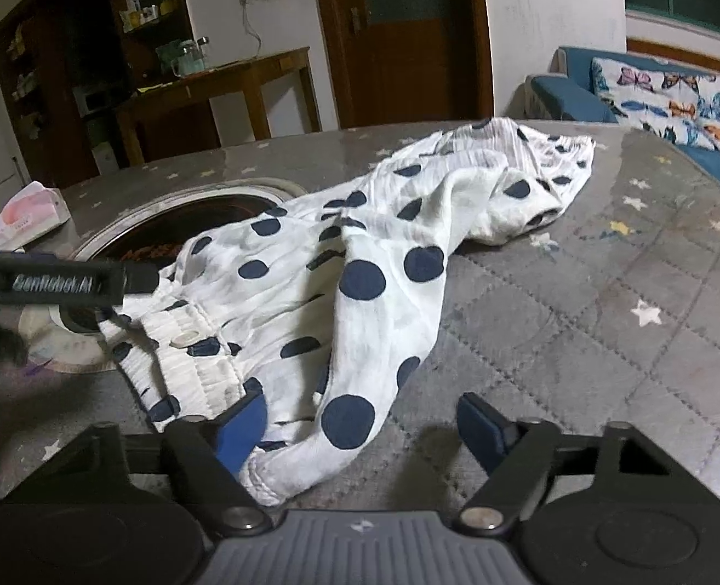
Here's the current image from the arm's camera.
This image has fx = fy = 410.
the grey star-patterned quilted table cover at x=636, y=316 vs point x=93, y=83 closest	the grey star-patterned quilted table cover at x=636, y=316
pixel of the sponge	no sponge visible
